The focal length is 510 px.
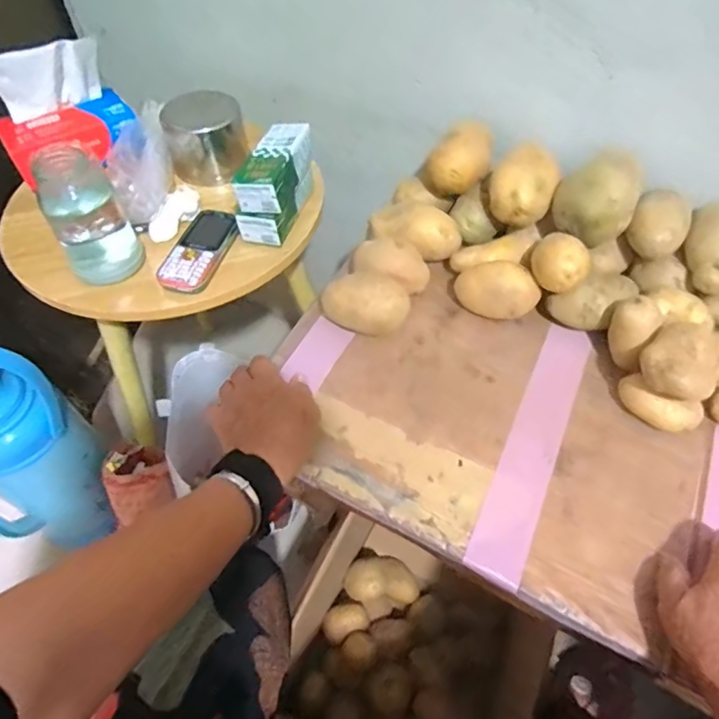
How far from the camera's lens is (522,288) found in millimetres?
519

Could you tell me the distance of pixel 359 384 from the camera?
505mm

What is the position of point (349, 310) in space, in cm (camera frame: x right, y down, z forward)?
(-1.0, -4.9, 50.6)

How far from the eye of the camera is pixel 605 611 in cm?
38.7

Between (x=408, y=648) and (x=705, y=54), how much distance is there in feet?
2.536

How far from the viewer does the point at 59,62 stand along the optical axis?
0.591 metres

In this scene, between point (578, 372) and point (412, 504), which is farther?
point (578, 372)

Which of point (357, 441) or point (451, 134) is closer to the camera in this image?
point (357, 441)

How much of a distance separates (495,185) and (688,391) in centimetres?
28.3

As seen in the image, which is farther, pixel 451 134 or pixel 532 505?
pixel 451 134

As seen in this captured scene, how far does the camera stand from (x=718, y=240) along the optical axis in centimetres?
49.8

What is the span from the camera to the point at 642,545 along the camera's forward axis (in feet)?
1.362

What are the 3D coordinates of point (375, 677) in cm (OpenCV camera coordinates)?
(2.2, 42.7, 68.2)

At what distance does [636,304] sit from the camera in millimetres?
483

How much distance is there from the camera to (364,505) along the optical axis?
0.438 meters

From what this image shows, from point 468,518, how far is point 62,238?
0.503m

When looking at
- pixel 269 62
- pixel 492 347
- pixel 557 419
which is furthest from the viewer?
pixel 269 62

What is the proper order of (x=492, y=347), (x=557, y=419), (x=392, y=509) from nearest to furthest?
(x=392, y=509)
(x=557, y=419)
(x=492, y=347)

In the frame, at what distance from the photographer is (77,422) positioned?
2.462 ft

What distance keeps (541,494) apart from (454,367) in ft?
0.492

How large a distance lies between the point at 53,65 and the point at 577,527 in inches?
29.24

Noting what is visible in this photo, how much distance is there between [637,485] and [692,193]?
12.41 inches

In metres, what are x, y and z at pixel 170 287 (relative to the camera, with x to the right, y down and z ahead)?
(-0.201, -0.076, 0.539)
